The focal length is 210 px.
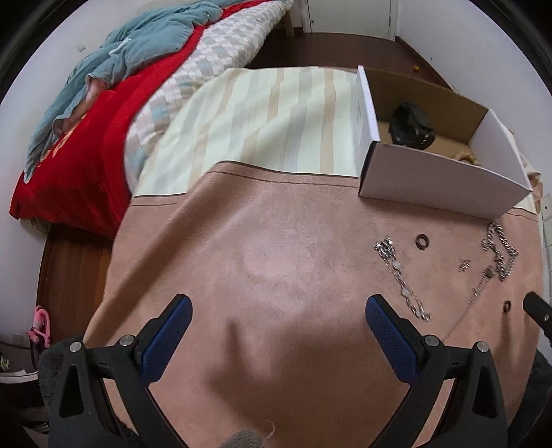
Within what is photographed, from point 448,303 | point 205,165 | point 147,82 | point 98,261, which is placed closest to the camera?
point 448,303

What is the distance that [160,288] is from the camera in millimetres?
173

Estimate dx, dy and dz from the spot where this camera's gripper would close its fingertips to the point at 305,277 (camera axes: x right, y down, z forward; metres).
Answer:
(0.022, -0.001, 0.031)

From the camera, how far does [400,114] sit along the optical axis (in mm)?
173

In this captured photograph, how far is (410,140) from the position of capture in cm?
16.5

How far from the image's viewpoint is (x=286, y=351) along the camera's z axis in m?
0.143

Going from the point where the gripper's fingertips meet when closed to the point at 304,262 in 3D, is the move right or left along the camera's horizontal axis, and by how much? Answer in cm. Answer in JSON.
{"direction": "right", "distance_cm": 2.2}

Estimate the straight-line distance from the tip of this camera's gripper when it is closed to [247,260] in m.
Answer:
0.050

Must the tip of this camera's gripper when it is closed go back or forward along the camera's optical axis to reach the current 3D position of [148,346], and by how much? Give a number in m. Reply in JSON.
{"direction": "back", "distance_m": 0.068}

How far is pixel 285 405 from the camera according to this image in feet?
0.413

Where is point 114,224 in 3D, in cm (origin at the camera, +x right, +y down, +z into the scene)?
(-36.6, -2.2, 37.2)

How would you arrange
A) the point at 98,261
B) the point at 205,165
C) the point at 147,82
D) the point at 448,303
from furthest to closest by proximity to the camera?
the point at 98,261, the point at 147,82, the point at 205,165, the point at 448,303

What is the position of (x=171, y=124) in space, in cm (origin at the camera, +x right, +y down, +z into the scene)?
(-15.7, -16.3, 25.6)

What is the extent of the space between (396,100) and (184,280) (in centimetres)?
28.8

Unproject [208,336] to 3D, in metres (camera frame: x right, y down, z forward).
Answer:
(-0.057, 0.085, 0.154)

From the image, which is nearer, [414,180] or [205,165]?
[414,180]

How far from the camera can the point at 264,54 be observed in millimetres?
1208

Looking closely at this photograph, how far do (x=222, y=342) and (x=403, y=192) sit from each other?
0.196 meters

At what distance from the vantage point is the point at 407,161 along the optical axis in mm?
119

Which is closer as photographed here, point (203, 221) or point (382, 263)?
point (382, 263)

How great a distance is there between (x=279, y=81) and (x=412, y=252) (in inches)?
11.50

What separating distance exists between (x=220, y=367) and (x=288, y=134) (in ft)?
0.735

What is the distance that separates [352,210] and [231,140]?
151 millimetres

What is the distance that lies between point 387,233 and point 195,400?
225 mm

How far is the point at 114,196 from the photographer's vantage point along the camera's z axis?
279 mm

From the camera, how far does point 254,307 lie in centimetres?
15.8

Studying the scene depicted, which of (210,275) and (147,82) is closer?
(210,275)
